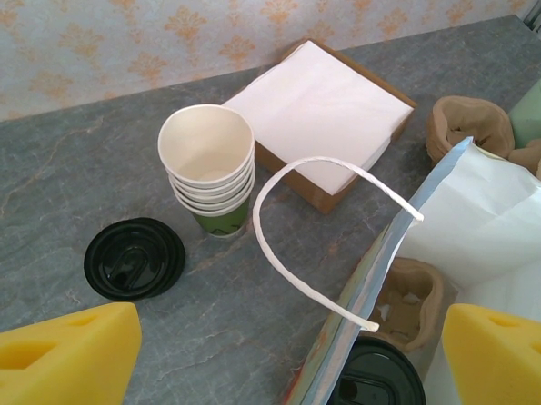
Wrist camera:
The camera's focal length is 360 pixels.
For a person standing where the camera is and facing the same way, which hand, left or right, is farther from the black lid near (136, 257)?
Right.
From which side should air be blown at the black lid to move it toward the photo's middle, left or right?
Left.
